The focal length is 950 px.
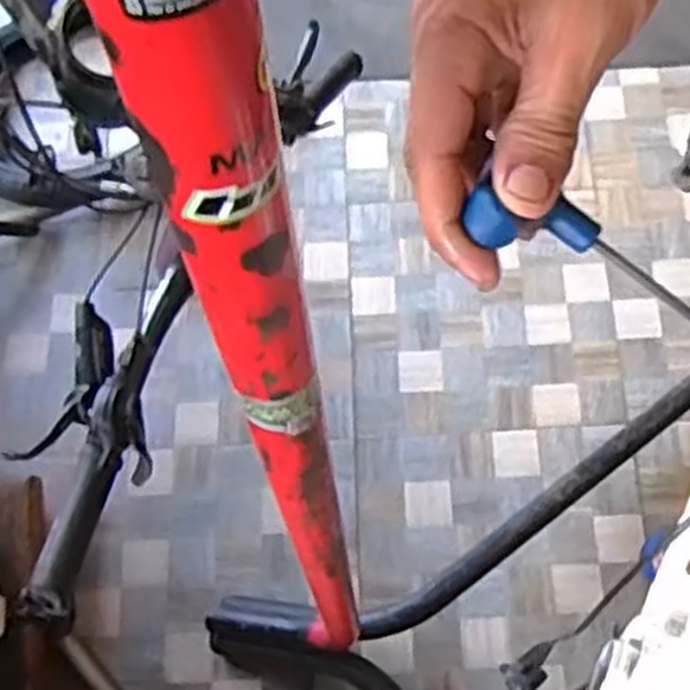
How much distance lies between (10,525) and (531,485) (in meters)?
0.700

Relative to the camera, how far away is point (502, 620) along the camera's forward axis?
124.4cm

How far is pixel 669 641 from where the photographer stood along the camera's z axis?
50.4 centimetres

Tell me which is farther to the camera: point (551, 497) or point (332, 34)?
point (332, 34)

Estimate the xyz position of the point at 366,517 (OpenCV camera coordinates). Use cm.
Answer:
(3.1, 24.3, 132.5)

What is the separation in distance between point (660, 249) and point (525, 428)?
394mm

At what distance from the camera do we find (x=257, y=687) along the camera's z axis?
1.226 meters

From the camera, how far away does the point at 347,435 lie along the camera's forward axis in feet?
4.479

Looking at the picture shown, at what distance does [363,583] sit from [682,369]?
0.555 meters

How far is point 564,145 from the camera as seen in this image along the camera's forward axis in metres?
0.313

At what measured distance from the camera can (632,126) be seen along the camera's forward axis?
153.5 cm

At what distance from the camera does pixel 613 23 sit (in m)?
0.299

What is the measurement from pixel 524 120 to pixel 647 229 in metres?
1.268

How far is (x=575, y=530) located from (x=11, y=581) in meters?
0.735

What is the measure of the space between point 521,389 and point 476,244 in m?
1.068

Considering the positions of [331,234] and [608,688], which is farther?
[331,234]

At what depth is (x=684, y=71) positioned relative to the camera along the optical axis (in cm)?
156.8

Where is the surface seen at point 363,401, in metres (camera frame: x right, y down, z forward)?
(0.027, 0.082, 1.373)

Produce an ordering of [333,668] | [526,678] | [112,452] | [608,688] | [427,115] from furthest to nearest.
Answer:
[333,668] → [526,678] → [112,452] → [608,688] → [427,115]

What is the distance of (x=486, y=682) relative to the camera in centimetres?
121.6

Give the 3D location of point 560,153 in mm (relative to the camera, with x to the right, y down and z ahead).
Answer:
(71, -63, 313)

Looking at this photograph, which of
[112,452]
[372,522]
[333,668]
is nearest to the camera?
[112,452]

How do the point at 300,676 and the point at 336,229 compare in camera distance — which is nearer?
the point at 300,676
